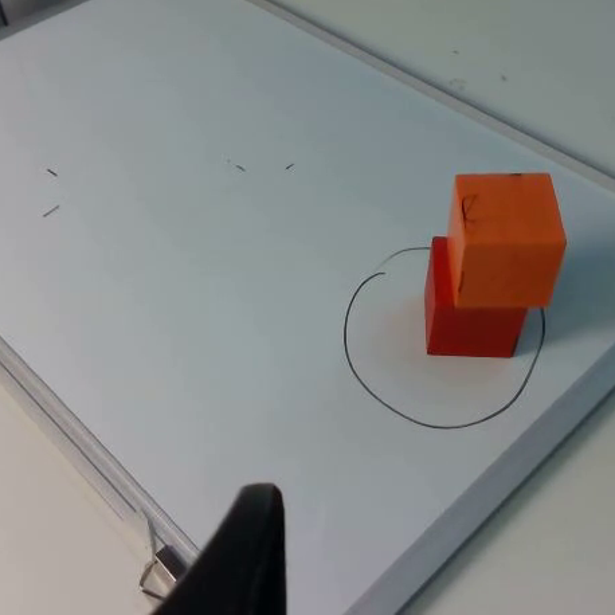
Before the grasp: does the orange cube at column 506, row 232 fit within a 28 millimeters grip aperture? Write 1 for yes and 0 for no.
0

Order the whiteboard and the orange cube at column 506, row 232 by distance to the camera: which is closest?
orange cube

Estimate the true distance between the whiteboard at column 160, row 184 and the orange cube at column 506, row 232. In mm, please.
283

